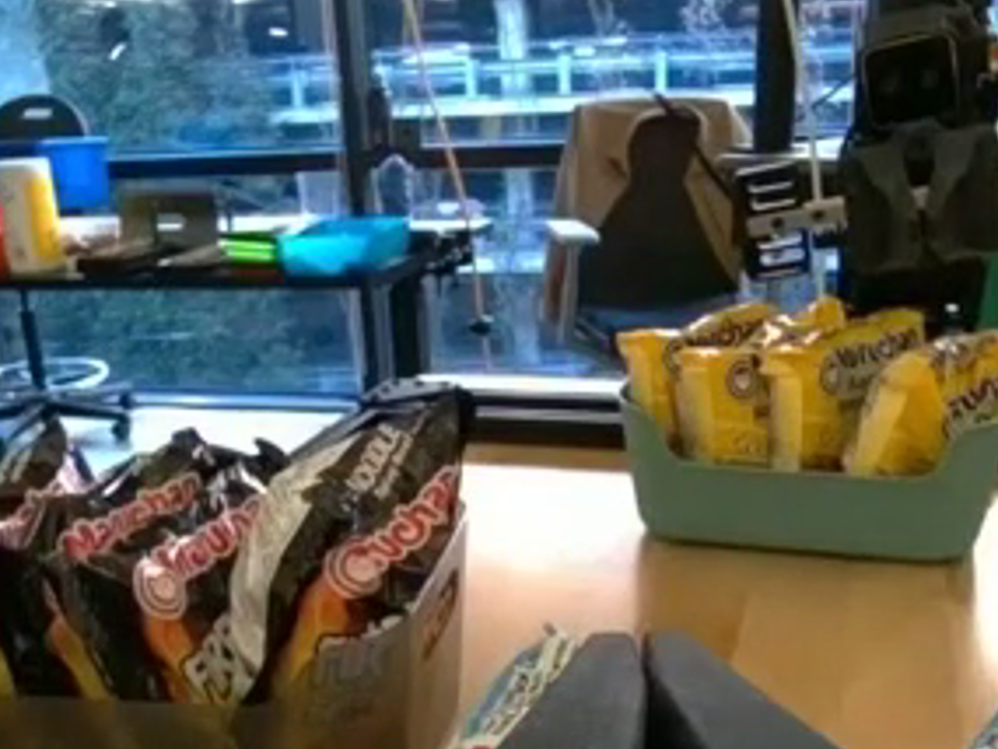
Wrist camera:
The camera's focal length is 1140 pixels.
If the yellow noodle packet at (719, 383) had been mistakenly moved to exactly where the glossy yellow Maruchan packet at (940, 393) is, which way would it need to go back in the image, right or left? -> left
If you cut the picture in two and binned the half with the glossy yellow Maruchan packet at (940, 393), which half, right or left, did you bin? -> right
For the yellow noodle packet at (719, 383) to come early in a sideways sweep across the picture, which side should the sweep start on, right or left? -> right
